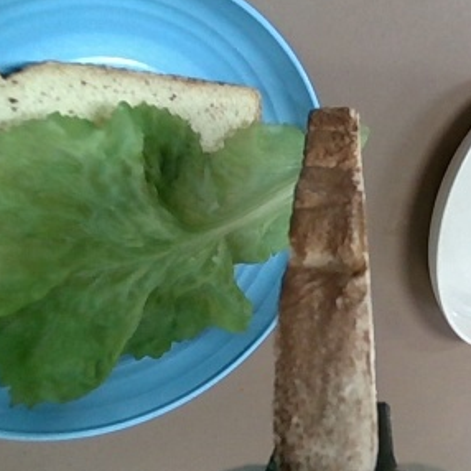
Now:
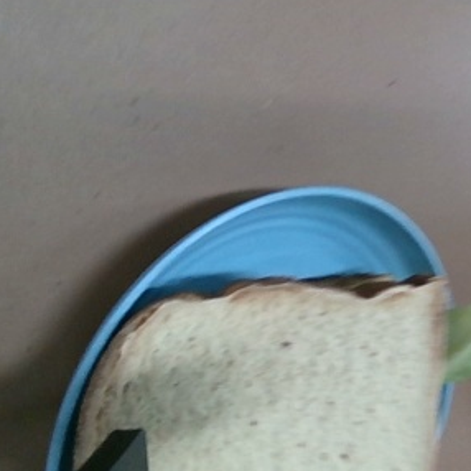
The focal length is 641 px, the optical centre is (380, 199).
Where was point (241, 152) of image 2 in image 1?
out of view
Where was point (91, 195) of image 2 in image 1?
out of view
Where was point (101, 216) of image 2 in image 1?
out of view
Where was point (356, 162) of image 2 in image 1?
out of view
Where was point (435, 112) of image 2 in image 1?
out of view
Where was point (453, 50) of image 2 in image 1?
out of view
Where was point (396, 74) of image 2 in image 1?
out of view
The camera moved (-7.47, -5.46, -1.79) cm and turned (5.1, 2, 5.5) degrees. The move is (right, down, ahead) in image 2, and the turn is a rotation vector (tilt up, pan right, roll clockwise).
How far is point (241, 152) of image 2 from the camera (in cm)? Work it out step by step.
Match in image 1: out of view, so can't triangulate
Depth by eye ≈ 26.3 cm
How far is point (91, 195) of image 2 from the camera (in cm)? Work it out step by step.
Match in image 1: out of view, so can't triangulate
Depth by eye ≈ 22.3 cm
